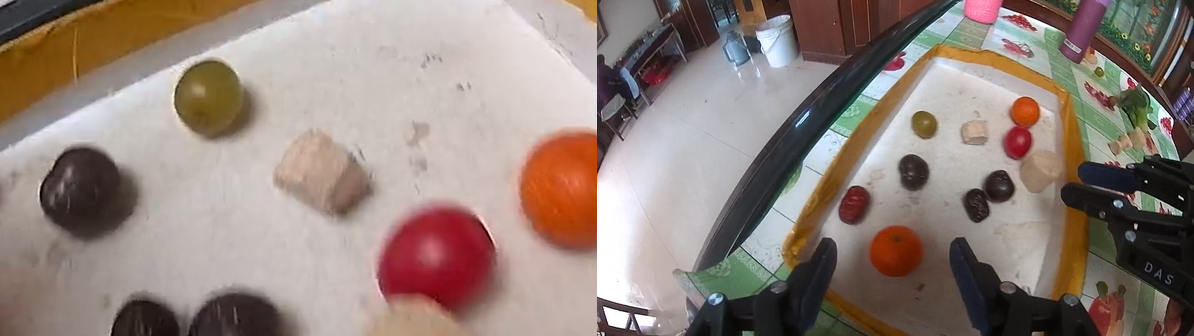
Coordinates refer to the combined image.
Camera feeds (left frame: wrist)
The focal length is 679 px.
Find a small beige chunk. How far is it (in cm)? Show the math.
Position in the image: (325, 172)
Edges: (285, 149), (362, 201)
Apparent span = √((362 - 285)² + (201 - 149)²) = 93 px
Real span ≈ 2.8 cm
Depth = focal length × real span / apparent span = 679 × 2.8 / 93 = 20.4 cm
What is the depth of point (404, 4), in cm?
25.9
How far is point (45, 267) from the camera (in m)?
0.20
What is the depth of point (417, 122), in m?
0.23
